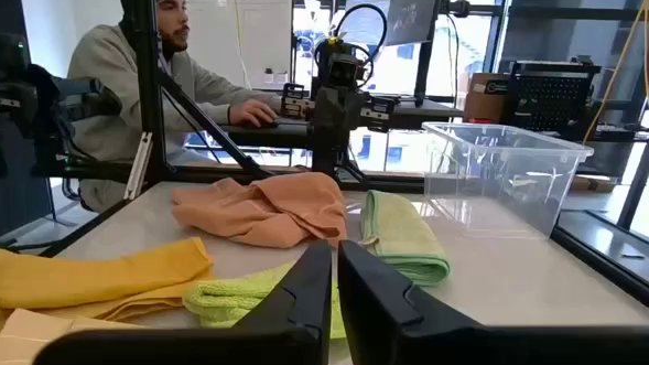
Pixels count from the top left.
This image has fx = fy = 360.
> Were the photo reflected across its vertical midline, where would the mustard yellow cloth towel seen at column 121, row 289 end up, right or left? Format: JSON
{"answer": "right"}
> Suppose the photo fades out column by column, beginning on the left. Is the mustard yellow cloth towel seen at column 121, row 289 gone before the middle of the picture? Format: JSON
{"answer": "yes"}
